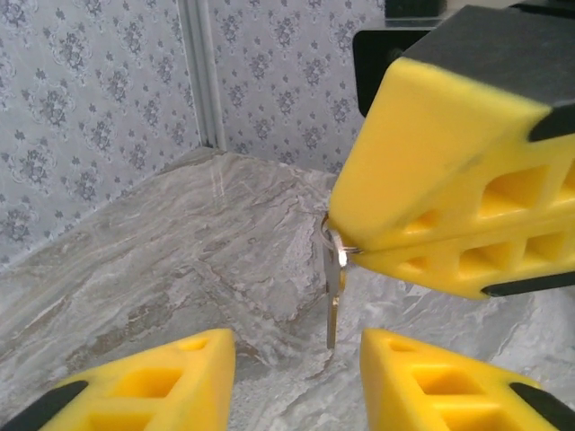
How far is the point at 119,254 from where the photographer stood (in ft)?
1.606

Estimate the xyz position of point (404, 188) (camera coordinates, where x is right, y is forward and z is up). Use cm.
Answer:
(2.1, 6.5, 0.5)

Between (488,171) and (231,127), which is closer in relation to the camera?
(488,171)

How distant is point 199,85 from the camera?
2.448 feet

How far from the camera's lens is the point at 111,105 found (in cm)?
58.4

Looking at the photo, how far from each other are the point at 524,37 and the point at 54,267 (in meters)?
0.552

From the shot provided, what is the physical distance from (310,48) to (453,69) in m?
0.629

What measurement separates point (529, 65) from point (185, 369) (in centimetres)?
8.5

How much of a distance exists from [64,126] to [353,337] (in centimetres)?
50.4

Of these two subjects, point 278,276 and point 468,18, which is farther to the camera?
point 278,276

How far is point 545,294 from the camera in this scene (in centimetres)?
42.1

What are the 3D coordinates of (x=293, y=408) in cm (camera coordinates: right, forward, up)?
(0.1, 31.8, -17.5)

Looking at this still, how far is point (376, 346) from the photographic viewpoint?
0.257ft

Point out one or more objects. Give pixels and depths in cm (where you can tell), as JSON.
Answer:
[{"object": "key", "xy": [332, 301]}, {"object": "marble table", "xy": [163, 270], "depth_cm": 46.2}]

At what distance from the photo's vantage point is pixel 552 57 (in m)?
0.062

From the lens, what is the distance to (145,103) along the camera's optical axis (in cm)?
64.5

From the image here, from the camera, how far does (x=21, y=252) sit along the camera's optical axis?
492mm
